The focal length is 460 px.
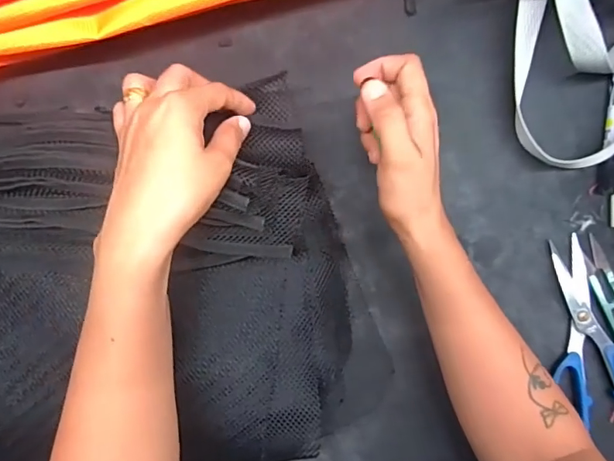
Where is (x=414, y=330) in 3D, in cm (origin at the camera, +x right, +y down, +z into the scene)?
(9.5, 8.8, 39.3)

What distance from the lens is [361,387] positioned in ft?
1.29

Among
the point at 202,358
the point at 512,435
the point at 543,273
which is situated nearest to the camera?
the point at 512,435

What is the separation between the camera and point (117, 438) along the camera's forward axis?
0.901ft

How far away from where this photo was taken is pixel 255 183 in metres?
0.33

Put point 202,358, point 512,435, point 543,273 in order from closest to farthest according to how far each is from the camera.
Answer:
point 512,435 < point 202,358 < point 543,273

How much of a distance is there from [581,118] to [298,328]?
0.32 meters

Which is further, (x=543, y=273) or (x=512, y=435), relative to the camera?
(x=543, y=273)

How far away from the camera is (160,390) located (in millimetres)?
295

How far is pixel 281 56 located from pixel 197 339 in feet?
0.84

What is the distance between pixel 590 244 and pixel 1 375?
50.0cm

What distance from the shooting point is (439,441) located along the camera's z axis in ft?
1.24

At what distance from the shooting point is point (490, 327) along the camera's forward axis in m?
0.32

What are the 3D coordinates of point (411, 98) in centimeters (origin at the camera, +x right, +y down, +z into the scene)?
(7.0, -8.7, 30.4)

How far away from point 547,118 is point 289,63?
0.793 ft

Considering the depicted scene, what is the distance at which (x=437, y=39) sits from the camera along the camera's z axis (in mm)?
417

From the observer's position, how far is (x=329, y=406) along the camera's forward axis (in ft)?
1.28

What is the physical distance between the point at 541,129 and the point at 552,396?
0.777ft

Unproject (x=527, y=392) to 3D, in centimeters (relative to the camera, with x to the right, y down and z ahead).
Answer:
(15.4, 11.3, 30.5)

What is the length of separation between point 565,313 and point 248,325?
27.7cm

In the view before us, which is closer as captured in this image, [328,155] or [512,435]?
[512,435]

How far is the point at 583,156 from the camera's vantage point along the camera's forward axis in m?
0.40

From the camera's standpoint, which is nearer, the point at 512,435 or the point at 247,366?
the point at 512,435
